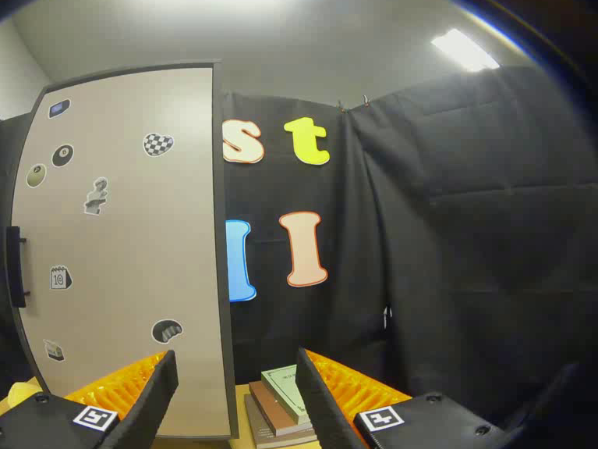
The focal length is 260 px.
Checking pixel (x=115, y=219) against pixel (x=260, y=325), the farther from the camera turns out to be pixel (x=260, y=325).
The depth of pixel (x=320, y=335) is 84.0 cm.
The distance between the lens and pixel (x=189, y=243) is 29.9 cm.
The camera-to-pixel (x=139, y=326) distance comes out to 25.3 cm.
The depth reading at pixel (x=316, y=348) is 82.7 cm.
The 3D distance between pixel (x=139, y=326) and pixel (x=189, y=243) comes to 14.9 cm.
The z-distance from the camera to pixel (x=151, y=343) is 25.4 cm.
